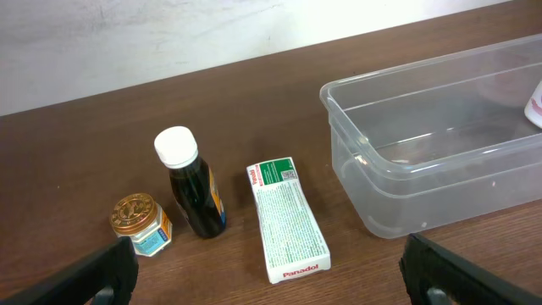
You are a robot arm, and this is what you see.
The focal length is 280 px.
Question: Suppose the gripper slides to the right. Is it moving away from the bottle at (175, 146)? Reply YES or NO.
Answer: YES.

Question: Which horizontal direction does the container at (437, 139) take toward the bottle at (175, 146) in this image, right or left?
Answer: Left.

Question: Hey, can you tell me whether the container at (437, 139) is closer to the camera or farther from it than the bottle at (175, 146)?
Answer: Farther.

